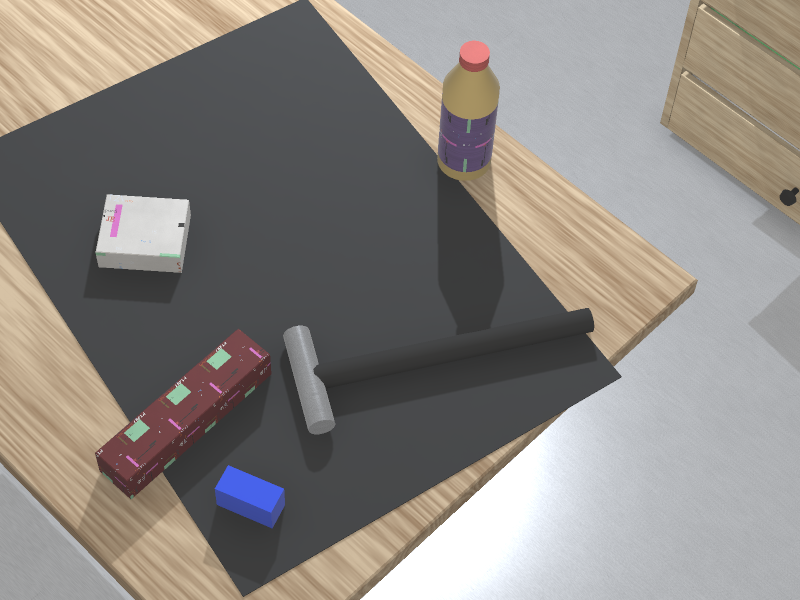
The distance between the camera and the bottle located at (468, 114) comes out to 1.74 m.
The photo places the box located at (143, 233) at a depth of 1.75 m.
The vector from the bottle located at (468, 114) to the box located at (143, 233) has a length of 0.35 m.
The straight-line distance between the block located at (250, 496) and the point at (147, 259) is 0.30 m.
